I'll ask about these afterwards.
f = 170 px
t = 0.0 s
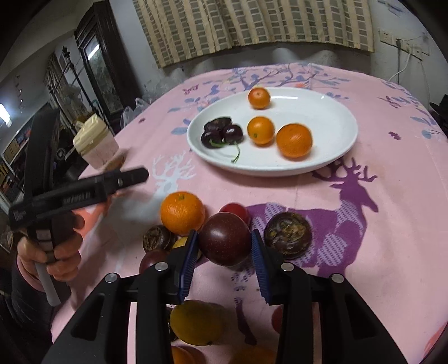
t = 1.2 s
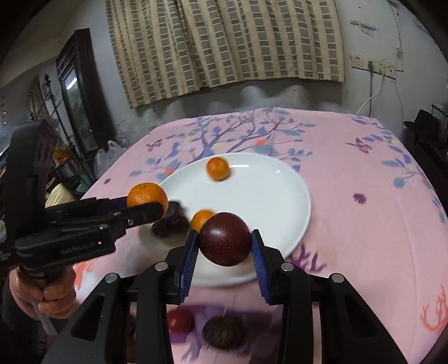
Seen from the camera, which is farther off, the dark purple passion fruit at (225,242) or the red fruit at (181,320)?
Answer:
That's the red fruit.
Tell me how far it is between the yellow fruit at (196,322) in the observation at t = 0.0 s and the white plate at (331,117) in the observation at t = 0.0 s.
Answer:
Best guess: 31.4 centimeters.
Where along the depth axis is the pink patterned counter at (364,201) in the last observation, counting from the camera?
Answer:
20.8 centimeters, roughly.
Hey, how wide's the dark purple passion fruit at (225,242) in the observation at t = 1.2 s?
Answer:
It's about 3.9 centimeters across.
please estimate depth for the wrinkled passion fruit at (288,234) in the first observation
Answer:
It's 12.8 centimeters away.
